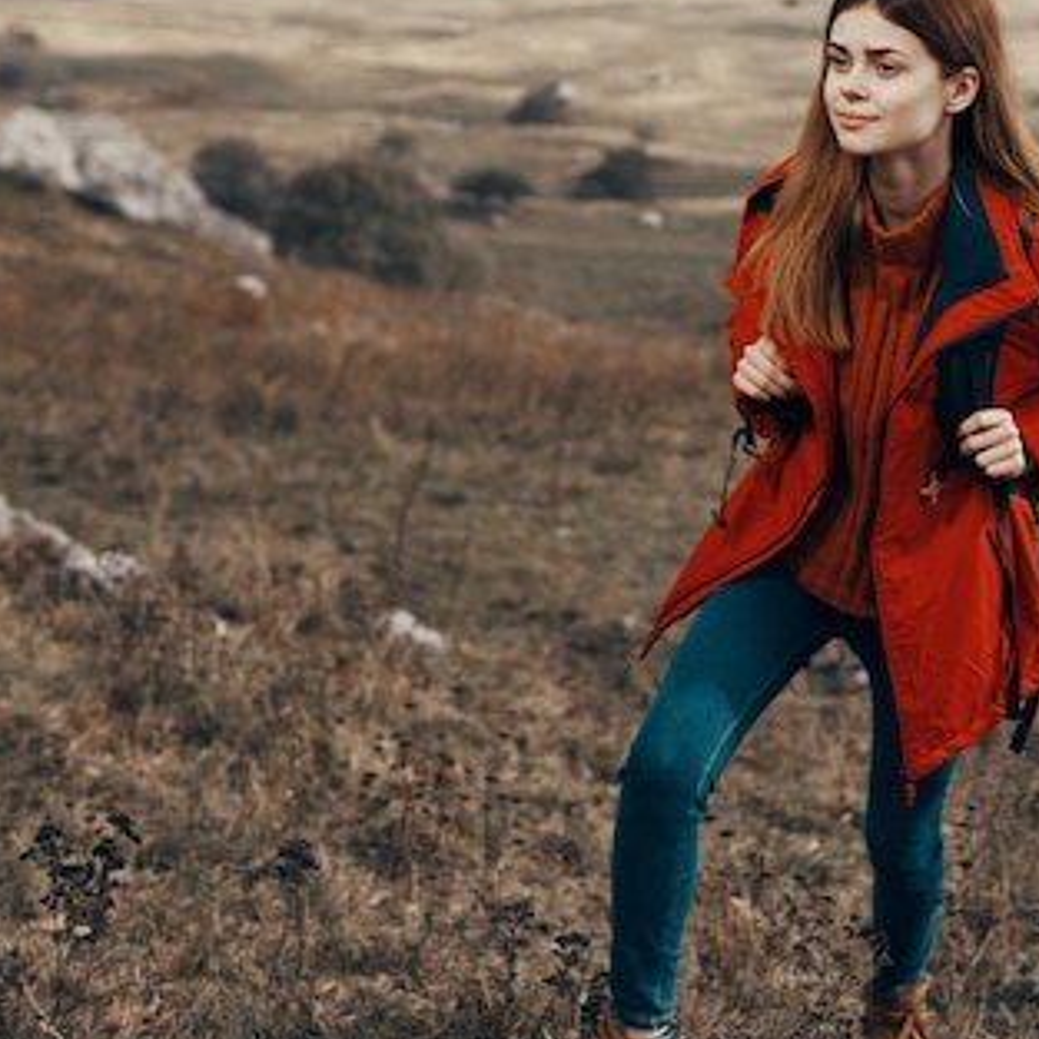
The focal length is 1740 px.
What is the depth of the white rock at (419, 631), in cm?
667.2
